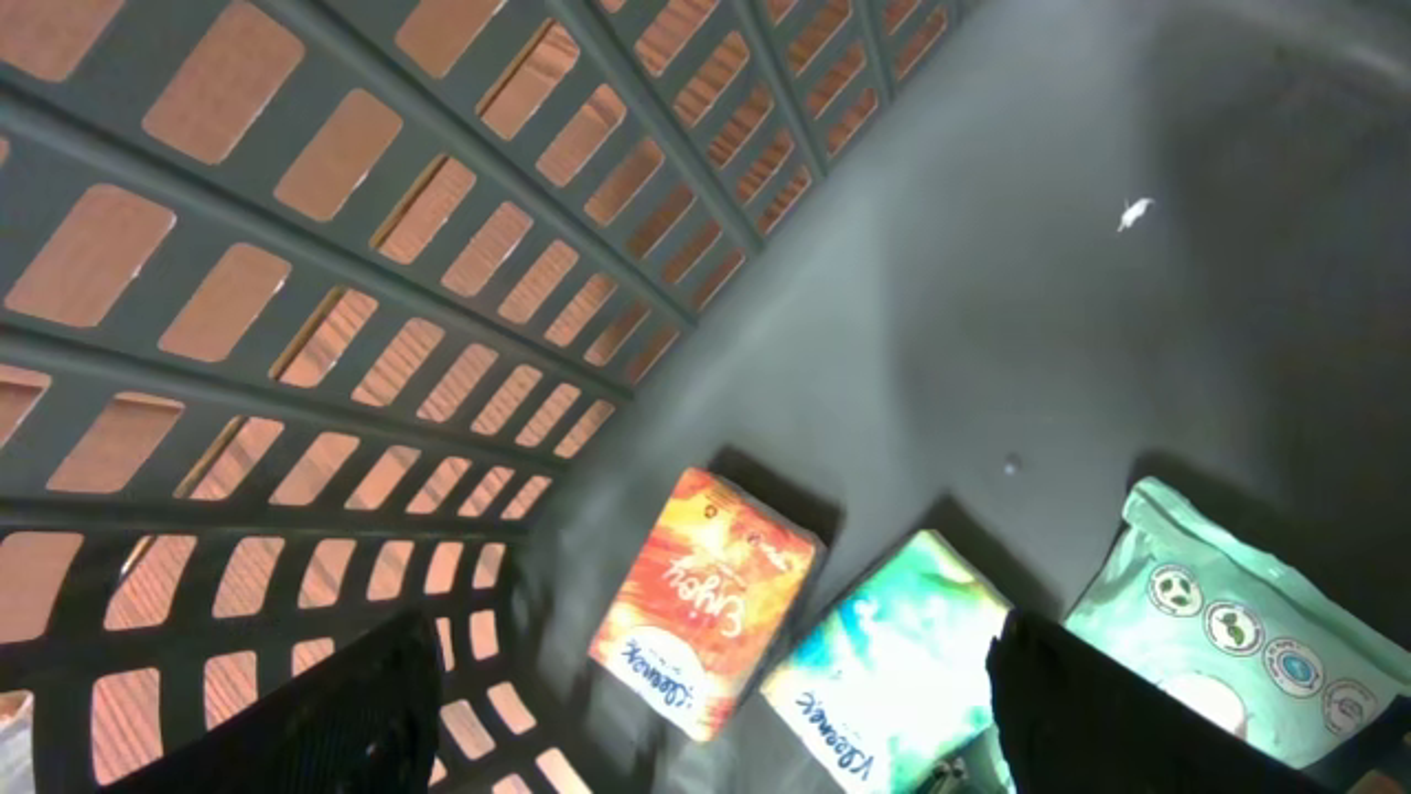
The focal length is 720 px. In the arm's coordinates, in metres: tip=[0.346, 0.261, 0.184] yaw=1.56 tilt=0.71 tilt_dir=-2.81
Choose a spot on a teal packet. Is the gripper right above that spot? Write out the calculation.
Teal packet: pixel (1198, 609)
Spot straight below the gripper: (836, 588)
Error right in the image ≈ 0.099 m
Error up in the image ≈ -0.001 m
Image right, in the arm's axes = (cos(yaw), sin(yaw)) = (cos(1.56), sin(1.56)) = (0.011, 1.000)
Image up, in the arm's axes = (-sin(yaw), cos(yaw)) = (-1.000, 0.011)
Move = error right × image right + error up × image up = 0.099 × (0.011, 1.000) + (-0.001) × (-1.000, 0.011) = (0.002, 0.099) m
Goal = tip + move = (0.346, 0.261) + (0.002, 0.099) = (0.348, 0.360) m
Distance to move = √(0.002² + 0.099²) = 0.099 m
Lined up (within 0.02 m)? 0.099 ≥ 0.02, so no
